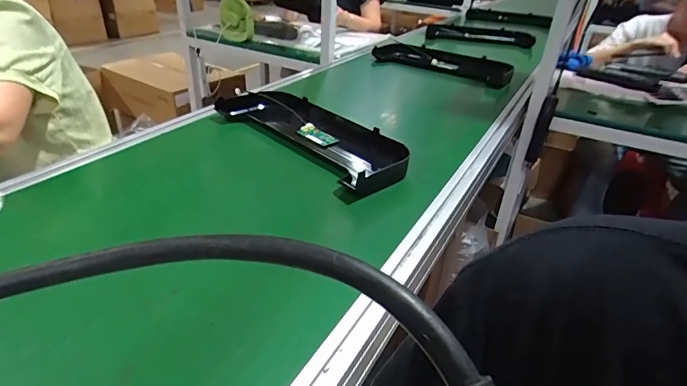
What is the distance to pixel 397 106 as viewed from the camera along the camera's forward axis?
1.543 metres

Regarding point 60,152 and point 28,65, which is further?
point 60,152

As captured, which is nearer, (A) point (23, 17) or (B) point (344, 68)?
(A) point (23, 17)

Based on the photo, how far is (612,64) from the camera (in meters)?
1.584

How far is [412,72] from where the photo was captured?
1.528 m

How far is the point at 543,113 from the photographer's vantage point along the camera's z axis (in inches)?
48.82

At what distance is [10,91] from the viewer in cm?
72.0

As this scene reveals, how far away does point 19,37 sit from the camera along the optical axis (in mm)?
760

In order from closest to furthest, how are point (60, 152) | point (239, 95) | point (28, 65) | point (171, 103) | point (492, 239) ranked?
point (28, 65)
point (60, 152)
point (239, 95)
point (492, 239)
point (171, 103)

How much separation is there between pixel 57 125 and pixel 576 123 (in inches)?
51.74

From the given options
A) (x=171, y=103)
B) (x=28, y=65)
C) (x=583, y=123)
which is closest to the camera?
(x=28, y=65)

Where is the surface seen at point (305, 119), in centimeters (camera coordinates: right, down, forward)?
(-9.3, -17.9, 103.7)

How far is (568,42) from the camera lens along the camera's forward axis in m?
1.477

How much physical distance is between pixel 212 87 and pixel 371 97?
3.446 ft

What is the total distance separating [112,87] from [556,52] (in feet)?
7.565

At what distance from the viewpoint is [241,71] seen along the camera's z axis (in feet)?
7.907

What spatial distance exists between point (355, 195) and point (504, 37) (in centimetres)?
172.3

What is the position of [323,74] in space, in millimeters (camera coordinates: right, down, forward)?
(-72, -417, 1503)

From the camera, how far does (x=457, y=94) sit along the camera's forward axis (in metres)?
1.448

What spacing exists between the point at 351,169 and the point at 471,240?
1.658 ft

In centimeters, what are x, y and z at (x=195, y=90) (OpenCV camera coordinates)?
(-71.0, -49.2, 205.3)

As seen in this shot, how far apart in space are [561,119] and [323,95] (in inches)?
30.99

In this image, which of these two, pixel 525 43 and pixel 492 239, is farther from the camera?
pixel 525 43
